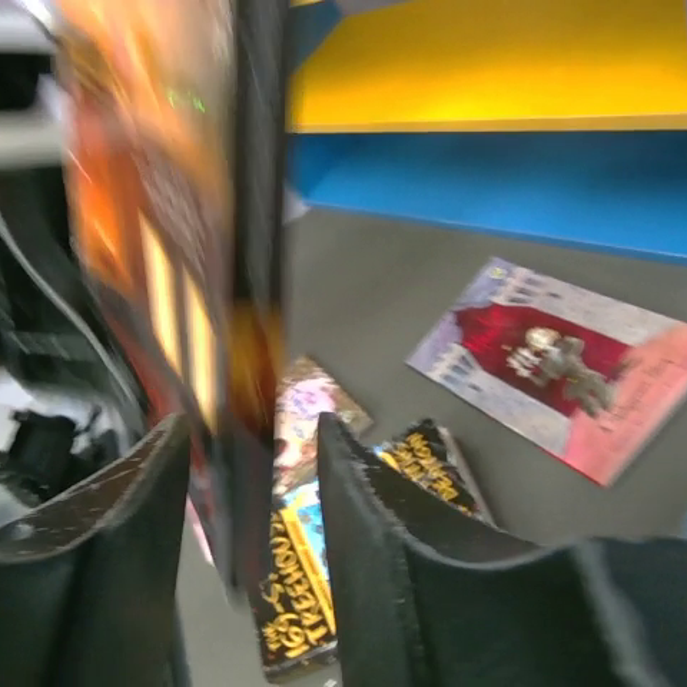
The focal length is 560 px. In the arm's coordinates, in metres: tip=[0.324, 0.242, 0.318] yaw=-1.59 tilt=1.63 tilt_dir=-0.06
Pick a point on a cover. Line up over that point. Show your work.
Cover: at (580, 371)
Going straight down, the gripper lands at: (253, 424)
Offset right in the image ≈ 0.102 m
Offset up in the image ≈ 0.189 m
Image right, in the arm's axes = (cos(yaw), sin(yaw)) = (cos(-1.59), sin(-1.59)) = (-0.019, -1.000)
Image up, in the arm's axes = (-sin(yaw), cos(yaw)) = (1.000, -0.019)
Move = offset right · image right + offset up · image up = 0.102 · (-0.019, -1.000) + 0.189 · (1.000, -0.019) = (0.187, -0.106) m
New position = tip + move = (0.324, 0.242) + (0.187, -0.106) = (0.511, 0.136) m
Distance to move = √(0.187² + (-0.106)²) = 0.215 m
Already lined up (within 0.02 m)? 0.215 ≥ 0.02, so no
